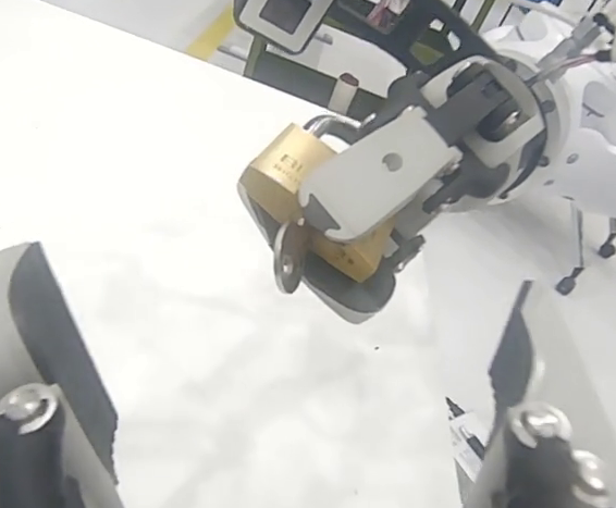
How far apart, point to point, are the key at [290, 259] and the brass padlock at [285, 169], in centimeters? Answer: ~2.5 cm
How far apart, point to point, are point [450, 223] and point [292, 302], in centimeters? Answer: ~160.9 cm
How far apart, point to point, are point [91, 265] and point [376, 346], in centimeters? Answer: ~20.8 cm
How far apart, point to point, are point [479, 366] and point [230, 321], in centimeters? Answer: ~116.6 cm
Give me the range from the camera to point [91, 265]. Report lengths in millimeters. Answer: Somewhere near 346 mm.
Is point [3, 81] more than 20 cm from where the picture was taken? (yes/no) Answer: yes
